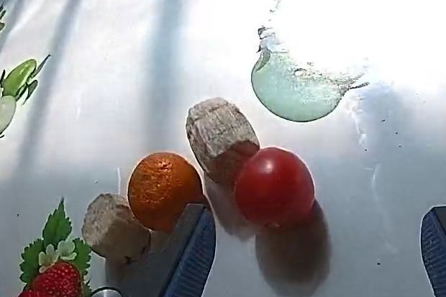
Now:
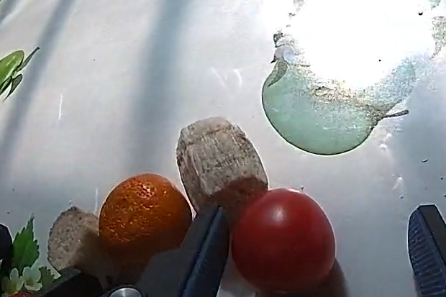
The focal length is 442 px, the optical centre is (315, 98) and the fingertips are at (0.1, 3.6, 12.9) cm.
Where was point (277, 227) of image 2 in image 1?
[268, 176]
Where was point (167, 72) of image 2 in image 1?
[170, 67]
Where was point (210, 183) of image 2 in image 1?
[215, 147]
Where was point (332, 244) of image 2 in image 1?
[312, 187]
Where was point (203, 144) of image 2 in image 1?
[207, 119]
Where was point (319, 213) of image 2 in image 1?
[301, 165]
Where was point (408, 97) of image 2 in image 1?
[368, 71]
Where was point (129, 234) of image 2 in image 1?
[155, 198]
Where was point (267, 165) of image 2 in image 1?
[258, 131]
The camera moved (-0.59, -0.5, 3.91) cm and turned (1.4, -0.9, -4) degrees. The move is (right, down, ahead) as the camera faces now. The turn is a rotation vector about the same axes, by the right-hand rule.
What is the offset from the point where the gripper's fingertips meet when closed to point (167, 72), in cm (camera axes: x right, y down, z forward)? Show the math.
Same point in image 1: (170, 67)
Lens distortion: small
Corrected for the turn = (170, 67) rotated by (-1.4, 0.9, 4) degrees = (180, 68)
Shift in x = 180 - 167 = 13 px
Pixels from centre = 180 - 315 = -135 px
Depth = (focal length * move right - pixels from centre * move ahead) / shift = (442 * (-0.59) - (-135) * 3.91) / 13 = (-260.78 - (-527.85)) / 13 = 267.07 / 13 = 20.5 cm
Right of the camera ≈ -7.1 cm
Down from the camera ≈ -1.2 cm
From the fingertips = (right, down, depth) - fingertips = (-7.1, -1.2, 20.5) - (0.1, 3.6, 12.9) = (-7.2, -4.8, 7.6) cm
Between the fingers? no
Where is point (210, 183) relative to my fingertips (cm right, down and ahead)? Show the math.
Same point in image 1: (215, 147)
Lens distortion: small
Corrected for the turn = (215, 147) rotated by (-1.4, 0.9, 4) degrees = (218, 151)
Shift in y = 151 - 183 = -32 px
Pixels from centre = 151 - 98 = 53 px
Depth = (focal length * move down - pixels from centre * move ahead) / shift = (442 * (-0.5) - 53 * 3.91) / (-32) = (-221 - 207.23) / (-32) = -428.23 / (-32) = 13.4 cm
Right of the camera ≈ -3.3 cm
Down from the camera ≈ 2.7 cm
From the fingertips = (right, down, depth) - fingertips = (-3.3, 2.7, 13.4) - (0.1, 3.6, 12.9) = (-3.4, -0.9, 0.5) cm
Between the fingers? maybe
